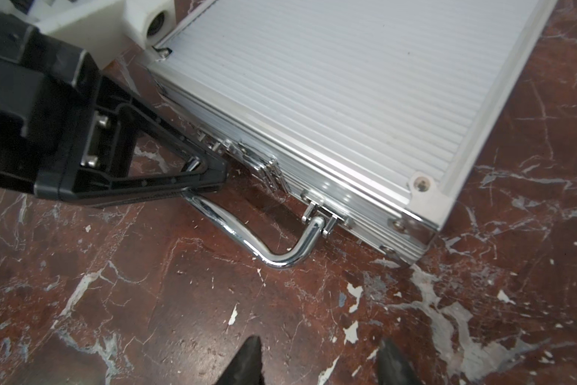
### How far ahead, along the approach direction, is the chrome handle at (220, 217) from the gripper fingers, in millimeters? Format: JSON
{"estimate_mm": 76}

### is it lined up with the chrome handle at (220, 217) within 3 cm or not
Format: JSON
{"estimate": false}

